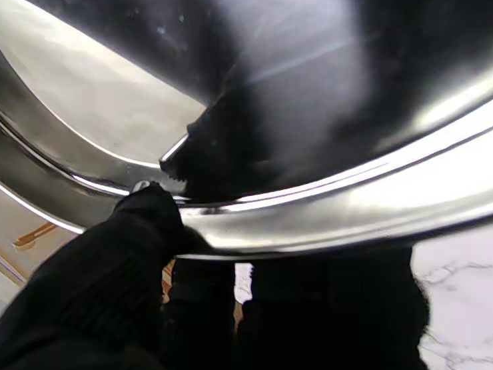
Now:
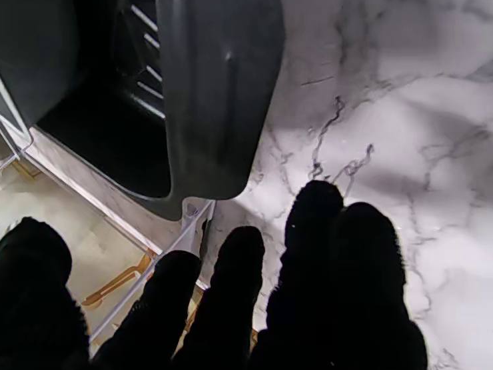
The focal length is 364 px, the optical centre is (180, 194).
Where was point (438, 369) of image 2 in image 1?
hidden
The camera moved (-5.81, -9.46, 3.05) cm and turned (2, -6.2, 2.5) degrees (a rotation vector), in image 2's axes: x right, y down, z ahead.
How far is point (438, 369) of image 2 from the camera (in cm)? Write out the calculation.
Same point in image 1: hidden, so can't triangulate
Depth ≈ 25.8 cm
